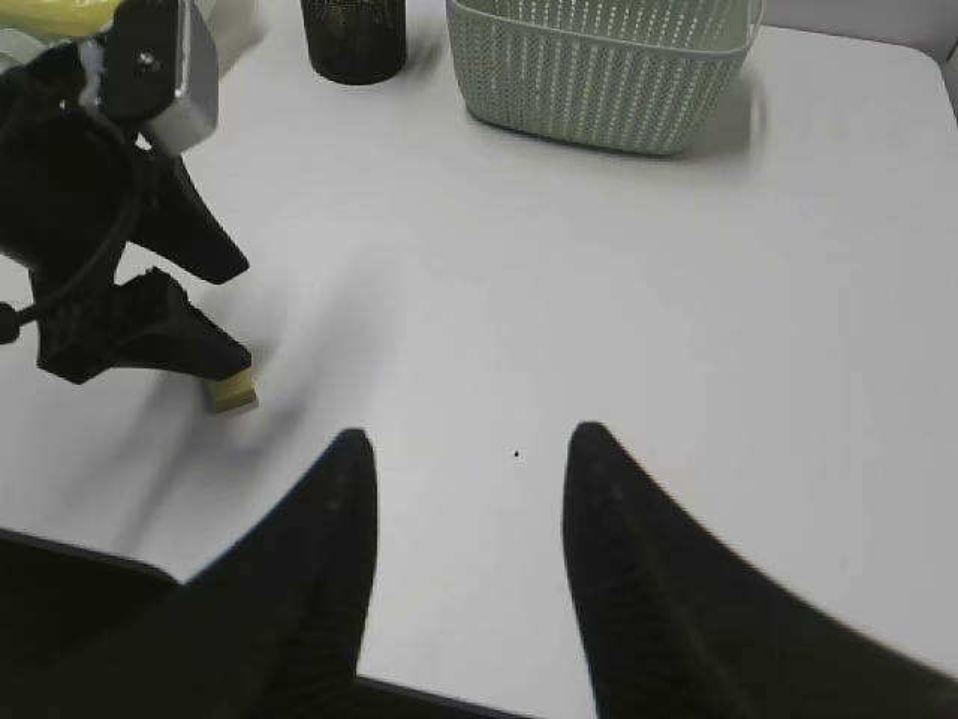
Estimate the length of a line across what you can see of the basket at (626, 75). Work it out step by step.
Physical size ≈ 17.9 cm
Edge pixels: (457, 77), (734, 77)
Size in pixels = 734 - 457 = 277 px
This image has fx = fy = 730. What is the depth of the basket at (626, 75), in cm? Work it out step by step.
Depth = focal length × physical size / size in pixels = 730 × 17.9 / 277 = 47.2 cm
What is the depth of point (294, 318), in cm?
41.4
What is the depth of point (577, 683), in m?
0.304
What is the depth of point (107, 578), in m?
0.325
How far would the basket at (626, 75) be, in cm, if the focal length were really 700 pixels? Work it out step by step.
Depth = focal length × physical size / size in pixels = 700 × 17.9 / 277 = 45.2 cm
